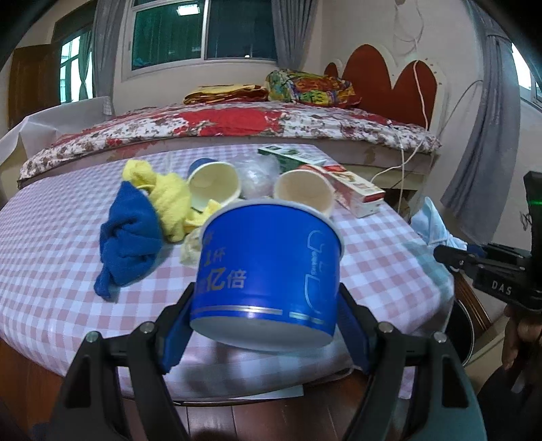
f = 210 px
please estimate depth for the surface at (186, 221)
A. 8 in B. 5 in
A.
please estimate depth for the surface at (421, 118)
A. 28 in B. 45 in
A.
please estimate depth for the surface at (339, 218)
A. 11 in B. 6 in
A.
please estimate depth for the surface at (104, 134)
A. 9 in B. 36 in C. 18 in
C.
please estimate depth for the surface at (375, 228)
A. 10 in B. 21 in
A.
please estimate depth for the surface at (387, 249)
A. 12 in B. 24 in C. 17 in D. 9 in
D.
What distance separates the surface at (361, 78) from the camera?
A. 81 in B. 42 in
B.
distance the surface at (421, 118) and the surface at (339, 218)
A. 59 in B. 134 in C. 89 in D. 39 in
D.
